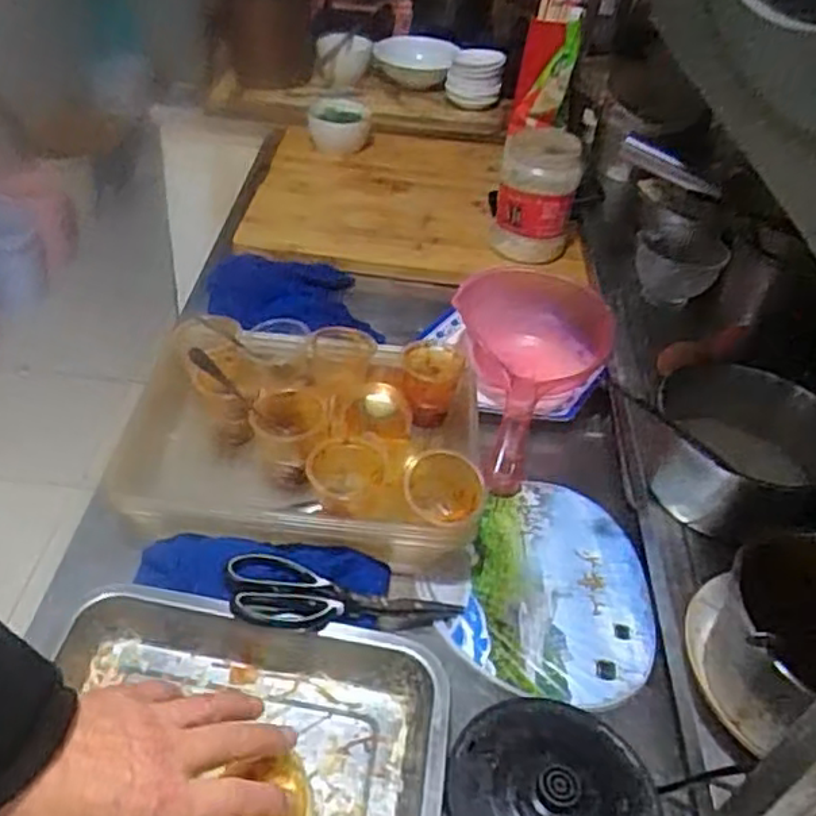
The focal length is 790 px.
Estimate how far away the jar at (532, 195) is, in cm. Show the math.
Opposite edges: (550, 126), (520, 263)
Real size ≈ 18.3 cm
Size in pixels = √((550 − 520)² + (263 − 126)²) = 140 px
Depth = focal length × real size ÷ size in pixels = 790 × 18.3 ÷ 140 = 103.3 cm
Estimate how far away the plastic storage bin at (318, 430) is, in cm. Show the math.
Opposite edges: (121, 435), (485, 490)
Real size ≈ 34.1 cm
Size in pixels = √((485 − 121)² + (490 − 435)²) = 368 px
Depth = focal length × real size ÷ size in pixels = 790 × 34.1 ÷ 368 = 73.2 cm
